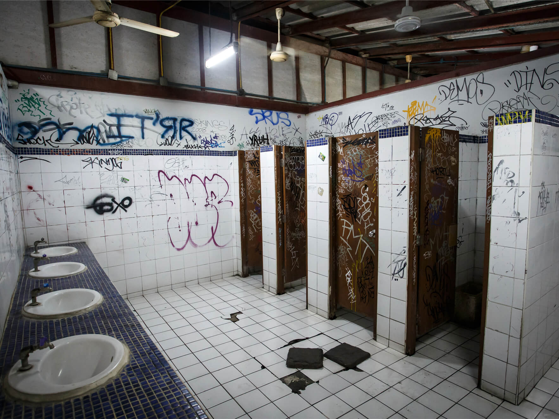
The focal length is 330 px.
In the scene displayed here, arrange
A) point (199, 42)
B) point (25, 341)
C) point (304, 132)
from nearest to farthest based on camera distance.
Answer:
point (25, 341)
point (199, 42)
point (304, 132)

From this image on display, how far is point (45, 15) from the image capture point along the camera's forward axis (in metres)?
4.24

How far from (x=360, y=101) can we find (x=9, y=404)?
6.03 meters

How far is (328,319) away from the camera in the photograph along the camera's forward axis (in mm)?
4279

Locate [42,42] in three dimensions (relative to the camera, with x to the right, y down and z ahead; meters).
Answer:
(-3.13, -2.20, 4.25)

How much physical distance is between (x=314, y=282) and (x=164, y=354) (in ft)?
6.67

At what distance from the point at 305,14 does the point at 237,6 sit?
3.96ft

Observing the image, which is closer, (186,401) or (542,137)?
(186,401)

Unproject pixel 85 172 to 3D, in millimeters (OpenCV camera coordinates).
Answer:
(-2765, -529, 4592)

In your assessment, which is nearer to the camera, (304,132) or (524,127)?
(524,127)

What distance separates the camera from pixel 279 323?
4196 mm

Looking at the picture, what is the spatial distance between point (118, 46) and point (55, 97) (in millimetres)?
1190

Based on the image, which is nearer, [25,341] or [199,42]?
[25,341]

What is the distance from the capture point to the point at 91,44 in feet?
15.0

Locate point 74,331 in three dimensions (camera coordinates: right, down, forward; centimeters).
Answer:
(-129, 77, 203)

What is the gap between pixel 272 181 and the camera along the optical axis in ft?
16.5

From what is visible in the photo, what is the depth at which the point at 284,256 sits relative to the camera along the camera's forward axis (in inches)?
204

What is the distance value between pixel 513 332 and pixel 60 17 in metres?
6.23

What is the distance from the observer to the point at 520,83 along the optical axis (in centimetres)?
410

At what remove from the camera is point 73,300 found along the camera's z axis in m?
2.64

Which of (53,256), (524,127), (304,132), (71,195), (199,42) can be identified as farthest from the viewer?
(304,132)

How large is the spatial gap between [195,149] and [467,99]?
418cm

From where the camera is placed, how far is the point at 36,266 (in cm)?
314
